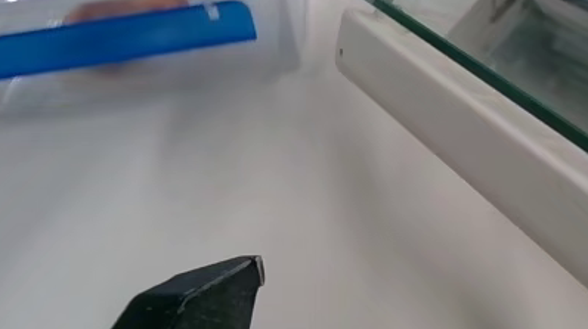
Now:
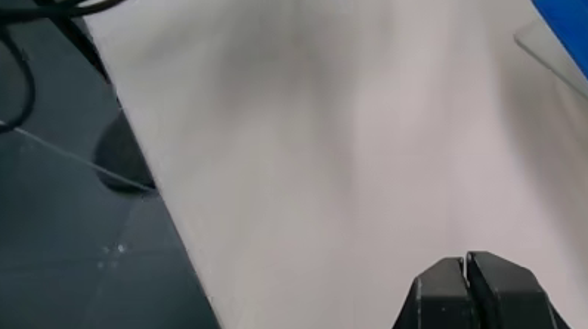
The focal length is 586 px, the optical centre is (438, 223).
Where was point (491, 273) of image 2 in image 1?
on the gripper
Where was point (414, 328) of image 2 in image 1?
on the gripper
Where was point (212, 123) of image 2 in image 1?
out of view
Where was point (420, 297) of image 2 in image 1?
on the gripper
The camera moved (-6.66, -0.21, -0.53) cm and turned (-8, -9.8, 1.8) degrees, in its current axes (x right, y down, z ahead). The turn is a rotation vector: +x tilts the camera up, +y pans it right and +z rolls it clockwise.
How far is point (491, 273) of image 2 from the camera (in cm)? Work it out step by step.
Same point in image 1: it moves with the camera, so can't triangulate
Depth ~ 8.2 cm
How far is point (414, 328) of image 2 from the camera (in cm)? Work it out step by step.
Same point in image 1: it moves with the camera, so can't triangulate
Depth ~ 7.1 cm
